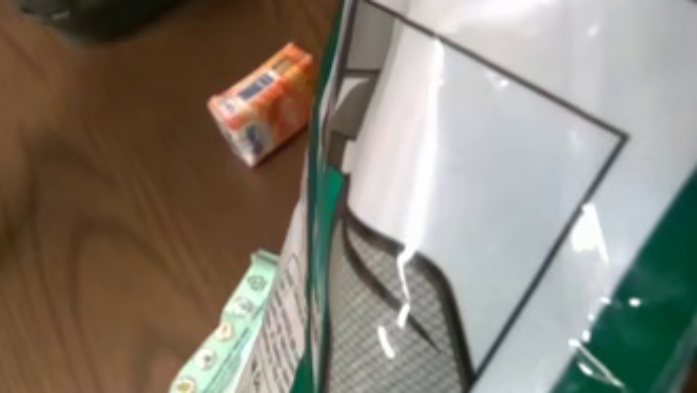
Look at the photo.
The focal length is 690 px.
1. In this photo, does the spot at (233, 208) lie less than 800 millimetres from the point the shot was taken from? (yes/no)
Yes
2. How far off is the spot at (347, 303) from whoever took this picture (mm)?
About 76 millimetres
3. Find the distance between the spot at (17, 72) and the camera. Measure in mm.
About 585 millimetres
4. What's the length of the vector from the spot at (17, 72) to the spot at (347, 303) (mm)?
About 596 millimetres
